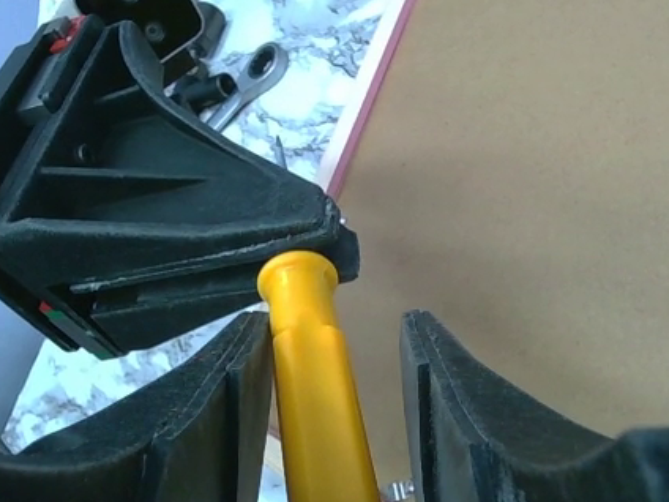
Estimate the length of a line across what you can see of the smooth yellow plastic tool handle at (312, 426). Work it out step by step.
Physical span ≈ 1.6 cm
Edge pixels: (280, 430), (361, 420)
Span in pixels = √((361 − 280)² + (430 − 420)²) = 82 px
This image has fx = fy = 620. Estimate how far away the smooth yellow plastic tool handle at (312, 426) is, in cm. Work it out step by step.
Depth = focal length × physical span ÷ span in pixels = 620 × 1.6 ÷ 82 = 12.1 cm
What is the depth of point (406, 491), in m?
0.276
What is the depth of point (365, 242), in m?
0.342
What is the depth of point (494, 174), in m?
0.304
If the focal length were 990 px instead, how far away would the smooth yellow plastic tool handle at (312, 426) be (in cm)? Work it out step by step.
Depth = focal length × physical span ÷ span in pixels = 990 × 1.6 ÷ 82 = 19.3 cm
